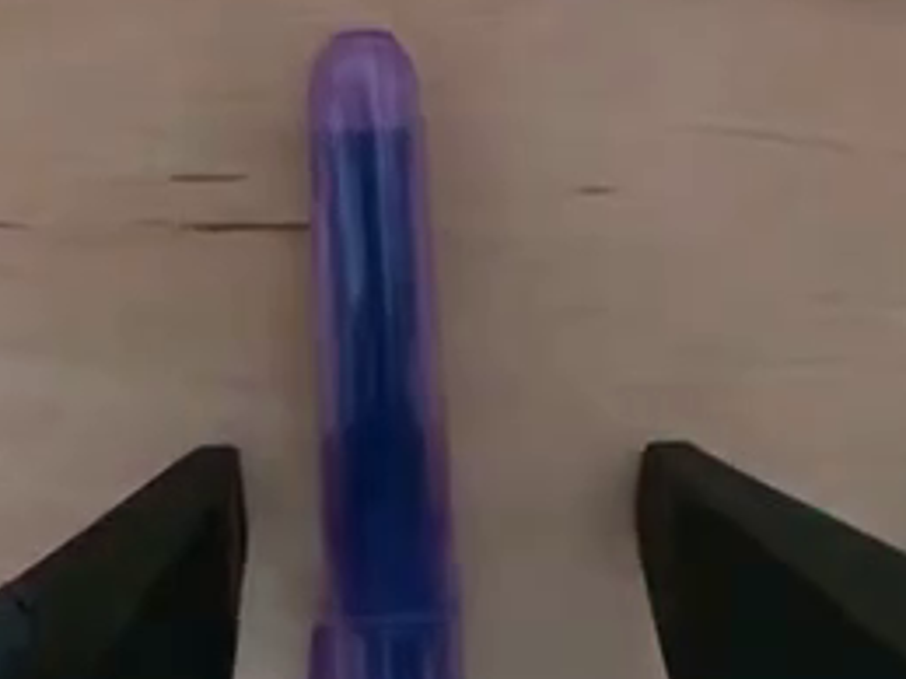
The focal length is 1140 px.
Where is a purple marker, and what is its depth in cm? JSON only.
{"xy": [383, 652], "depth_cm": 10.7}
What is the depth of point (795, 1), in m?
0.10
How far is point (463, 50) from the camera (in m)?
0.10
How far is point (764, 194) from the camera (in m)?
0.11
